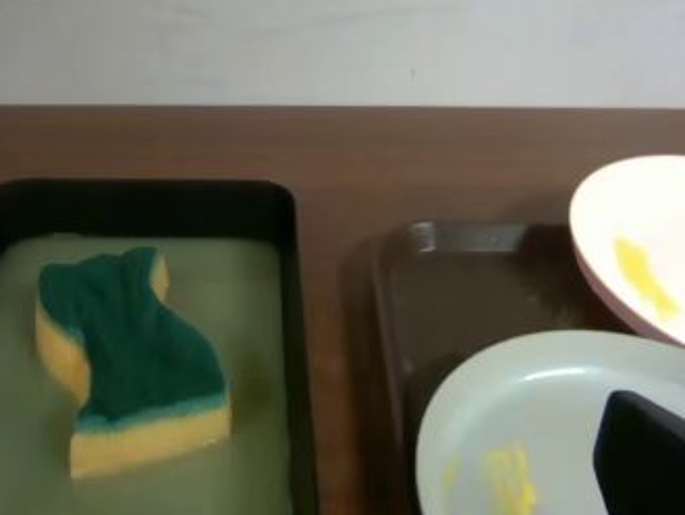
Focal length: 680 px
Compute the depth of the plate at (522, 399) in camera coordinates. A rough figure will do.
From the lens, the plate at (522, 399) is about 32 cm away.
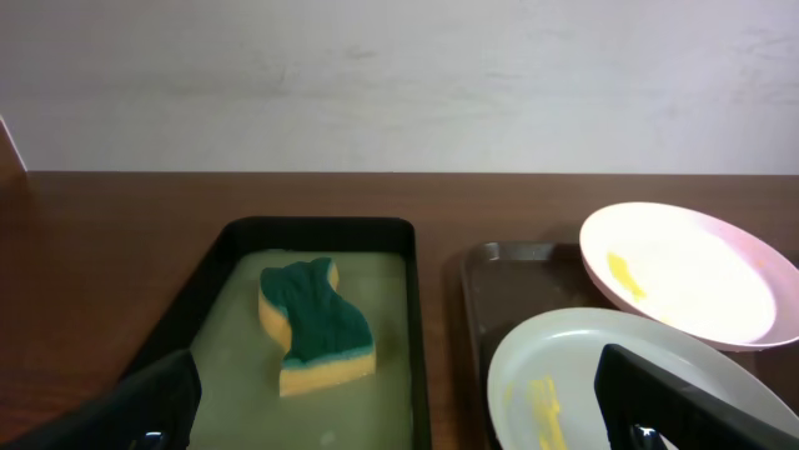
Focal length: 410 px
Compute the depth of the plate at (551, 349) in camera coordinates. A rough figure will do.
From the lens, the plate at (551, 349) is about 32 cm away.
